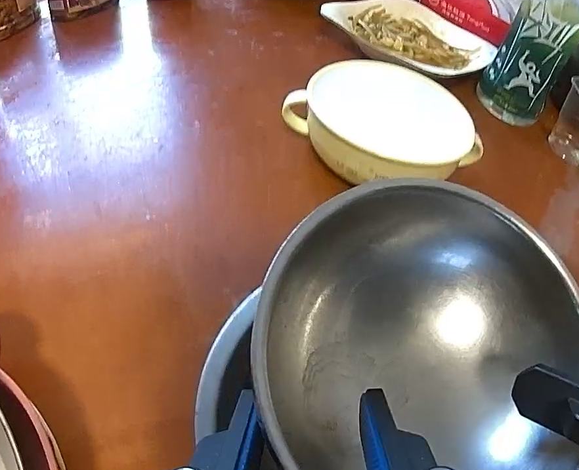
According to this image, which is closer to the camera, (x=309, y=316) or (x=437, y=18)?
(x=309, y=316)

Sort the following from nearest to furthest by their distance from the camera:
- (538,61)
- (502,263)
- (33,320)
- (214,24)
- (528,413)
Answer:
(528,413) < (502,263) < (33,320) < (538,61) < (214,24)

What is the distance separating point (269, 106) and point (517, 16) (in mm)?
242

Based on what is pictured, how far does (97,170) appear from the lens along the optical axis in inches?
10.02

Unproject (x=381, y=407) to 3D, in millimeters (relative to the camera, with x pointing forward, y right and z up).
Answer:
(100, 25, -47)

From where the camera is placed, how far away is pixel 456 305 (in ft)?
0.464

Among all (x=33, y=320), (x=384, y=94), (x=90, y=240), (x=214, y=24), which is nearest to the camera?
(x=33, y=320)

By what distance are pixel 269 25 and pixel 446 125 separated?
25.8 cm

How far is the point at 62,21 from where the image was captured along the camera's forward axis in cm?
41.0

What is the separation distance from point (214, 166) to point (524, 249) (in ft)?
0.645

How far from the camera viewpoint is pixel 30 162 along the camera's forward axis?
25.7 centimetres

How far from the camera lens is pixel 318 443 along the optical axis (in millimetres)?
121

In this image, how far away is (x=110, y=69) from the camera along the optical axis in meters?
0.334

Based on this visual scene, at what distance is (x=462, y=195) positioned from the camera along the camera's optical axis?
5.24 inches

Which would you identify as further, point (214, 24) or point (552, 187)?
point (214, 24)

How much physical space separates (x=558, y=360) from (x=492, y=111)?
0.302 metres

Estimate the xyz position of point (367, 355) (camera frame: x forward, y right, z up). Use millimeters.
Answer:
(138, 28, -43)

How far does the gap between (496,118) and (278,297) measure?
0.337 metres

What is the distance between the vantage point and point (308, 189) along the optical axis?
25.9cm

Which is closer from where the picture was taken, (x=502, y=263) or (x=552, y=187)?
(x=502, y=263)

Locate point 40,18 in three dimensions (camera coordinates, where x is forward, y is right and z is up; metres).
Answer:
(0.428, -0.350, 0.320)

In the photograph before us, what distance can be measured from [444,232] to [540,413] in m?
0.073

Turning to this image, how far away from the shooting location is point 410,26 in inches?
16.33
